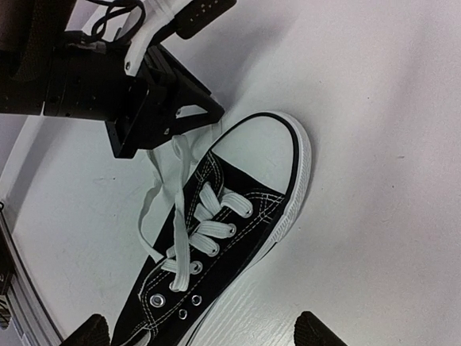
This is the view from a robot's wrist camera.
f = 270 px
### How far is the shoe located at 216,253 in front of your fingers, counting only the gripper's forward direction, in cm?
Approximately 7.6 cm.

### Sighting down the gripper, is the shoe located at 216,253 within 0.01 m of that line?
no

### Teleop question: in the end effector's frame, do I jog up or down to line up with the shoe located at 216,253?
Down.

